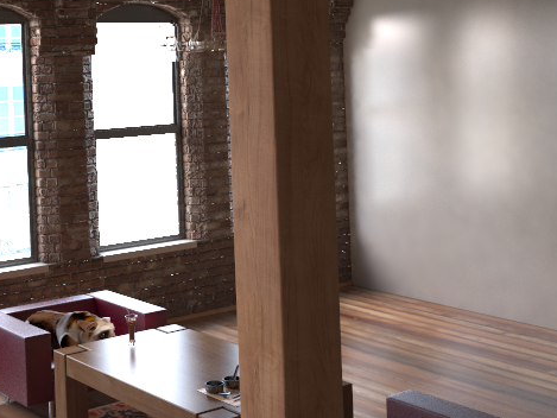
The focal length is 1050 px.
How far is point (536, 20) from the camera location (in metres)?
8.61

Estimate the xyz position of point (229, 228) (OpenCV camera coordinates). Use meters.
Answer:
(-0.45, 0.18, 9.80)

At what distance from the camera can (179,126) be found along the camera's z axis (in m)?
9.53

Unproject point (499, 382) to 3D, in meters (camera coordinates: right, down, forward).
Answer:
(1.52, 1.19, 7.59)

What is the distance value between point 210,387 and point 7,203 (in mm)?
3556

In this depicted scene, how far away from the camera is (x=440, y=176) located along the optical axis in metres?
9.68

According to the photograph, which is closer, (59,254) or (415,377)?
(415,377)

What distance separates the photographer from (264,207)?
404 cm

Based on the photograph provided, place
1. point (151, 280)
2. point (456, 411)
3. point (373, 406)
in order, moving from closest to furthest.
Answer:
point (456, 411) < point (373, 406) < point (151, 280)

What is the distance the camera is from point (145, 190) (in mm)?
9393

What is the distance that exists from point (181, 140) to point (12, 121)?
164 cm

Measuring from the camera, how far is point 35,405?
6.87 meters

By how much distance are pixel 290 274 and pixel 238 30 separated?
96 centimetres

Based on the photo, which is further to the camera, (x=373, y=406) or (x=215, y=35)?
(x=373, y=406)

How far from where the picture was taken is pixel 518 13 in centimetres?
874

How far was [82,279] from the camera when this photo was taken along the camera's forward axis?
8.90 m

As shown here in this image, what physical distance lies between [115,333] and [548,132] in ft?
12.6

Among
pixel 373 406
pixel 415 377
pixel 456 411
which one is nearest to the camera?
pixel 456 411

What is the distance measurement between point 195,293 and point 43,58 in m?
2.56

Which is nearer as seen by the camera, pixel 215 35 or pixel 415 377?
pixel 215 35

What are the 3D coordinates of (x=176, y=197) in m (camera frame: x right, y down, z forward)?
(-0.93, -0.10, 9.60)

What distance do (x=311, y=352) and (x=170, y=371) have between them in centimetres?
217

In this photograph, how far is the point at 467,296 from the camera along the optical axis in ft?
31.6
